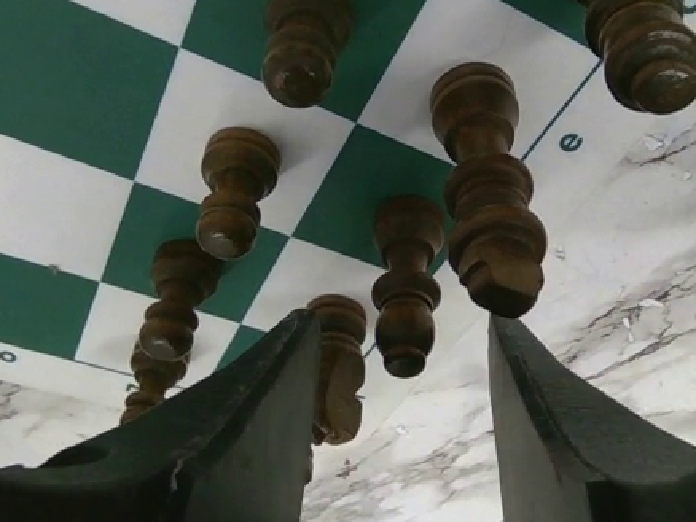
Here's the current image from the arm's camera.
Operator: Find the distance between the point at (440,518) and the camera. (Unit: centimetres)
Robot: approx. 28.4 cm
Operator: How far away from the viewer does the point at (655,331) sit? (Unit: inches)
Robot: approx. 7.6 in
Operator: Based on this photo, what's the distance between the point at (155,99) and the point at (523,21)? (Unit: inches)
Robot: approx. 2.9 in
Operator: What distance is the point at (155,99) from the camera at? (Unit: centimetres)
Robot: approx. 14.3 cm
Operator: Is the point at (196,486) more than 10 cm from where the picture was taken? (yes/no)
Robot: no
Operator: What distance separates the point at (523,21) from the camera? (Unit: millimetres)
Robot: approx. 126 mm
